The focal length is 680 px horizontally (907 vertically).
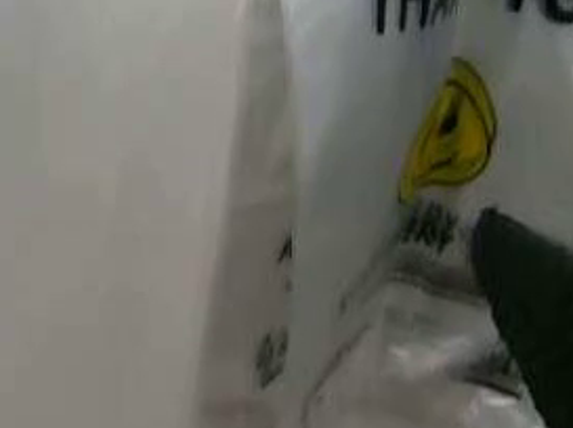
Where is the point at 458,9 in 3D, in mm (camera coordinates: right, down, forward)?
(105, -98, 467)

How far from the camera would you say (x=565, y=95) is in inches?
17.53

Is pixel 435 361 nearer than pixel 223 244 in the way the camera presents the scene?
No

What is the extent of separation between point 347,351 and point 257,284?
105 millimetres

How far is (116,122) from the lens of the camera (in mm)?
434

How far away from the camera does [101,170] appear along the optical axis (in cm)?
44.0

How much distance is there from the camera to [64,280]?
45.5 centimetres

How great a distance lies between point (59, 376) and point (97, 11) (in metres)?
0.200

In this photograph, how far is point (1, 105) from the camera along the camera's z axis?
0.411 m

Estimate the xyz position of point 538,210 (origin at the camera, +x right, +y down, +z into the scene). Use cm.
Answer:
(15.3, -0.1, 47.0)

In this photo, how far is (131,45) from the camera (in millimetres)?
422

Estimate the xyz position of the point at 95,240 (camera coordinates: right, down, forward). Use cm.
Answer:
(-13.1, 1.3, 45.2)

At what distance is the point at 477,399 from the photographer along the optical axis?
20.19 inches

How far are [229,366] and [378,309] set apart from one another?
0.121 metres

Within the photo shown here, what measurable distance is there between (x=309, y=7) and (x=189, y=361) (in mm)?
212

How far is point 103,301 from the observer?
467 mm

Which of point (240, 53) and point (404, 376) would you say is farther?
point (404, 376)

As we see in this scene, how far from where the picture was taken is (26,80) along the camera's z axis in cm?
41.1

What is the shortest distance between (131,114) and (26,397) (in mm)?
179

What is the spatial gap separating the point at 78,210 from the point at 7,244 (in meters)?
0.052
